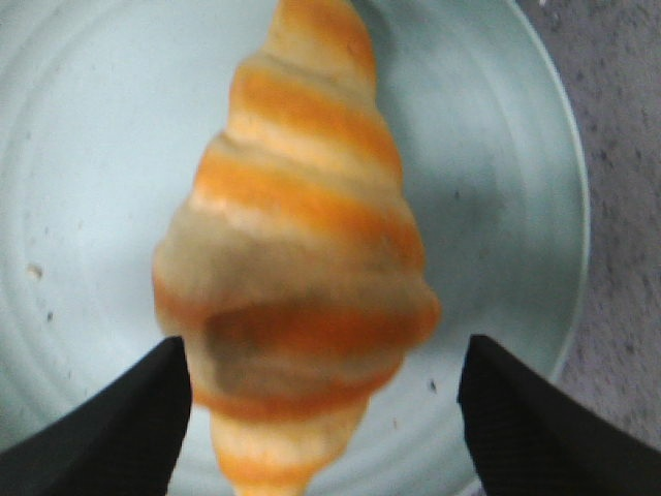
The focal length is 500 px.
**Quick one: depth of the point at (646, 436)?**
200 millimetres

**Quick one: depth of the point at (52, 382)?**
165 millimetres

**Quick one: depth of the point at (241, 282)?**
129 millimetres

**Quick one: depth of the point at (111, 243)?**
167 millimetres

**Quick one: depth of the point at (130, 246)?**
168 millimetres

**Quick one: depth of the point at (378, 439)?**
179 millimetres

